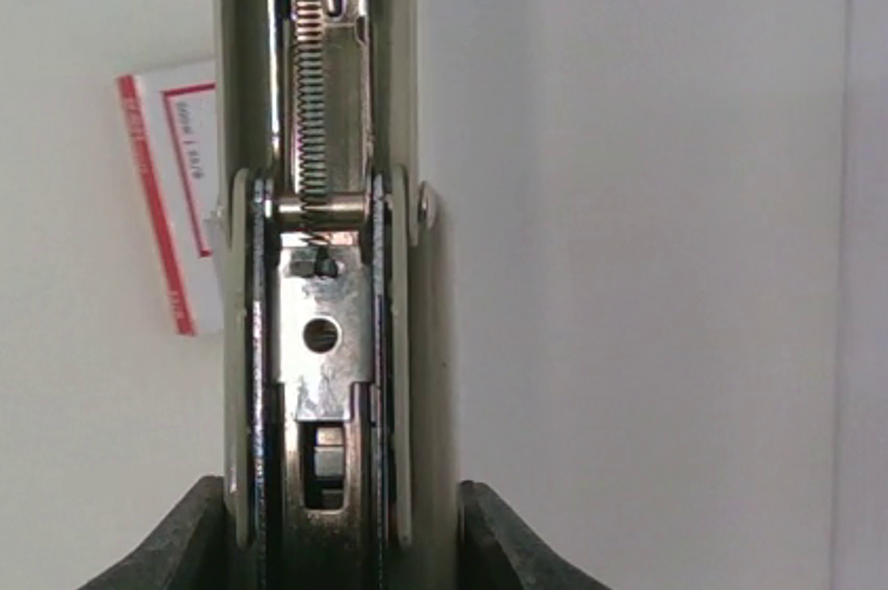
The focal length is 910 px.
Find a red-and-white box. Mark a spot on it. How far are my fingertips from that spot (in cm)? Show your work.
Where the fingertips would meet: pixel (349, 501), depth ≈ 14.9 cm
Red-and-white box: pixel (169, 95), depth ≈ 23.0 cm
Ahead = object depth - fingertip depth = 23.0 - 14.9 = 8.1 cm
Right of the fingertips ≈ -4.7 cm
Down from the fingertips ≈ -9.4 cm
Distance = sqrt(ahead^2 + right^2 + down^2) = sqrt(8.1^2 + (-4.7)^2 + (-9.4)^2) = 13.3 cm
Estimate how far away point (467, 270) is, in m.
0.30
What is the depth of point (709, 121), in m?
0.34
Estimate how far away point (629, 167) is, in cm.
32.8
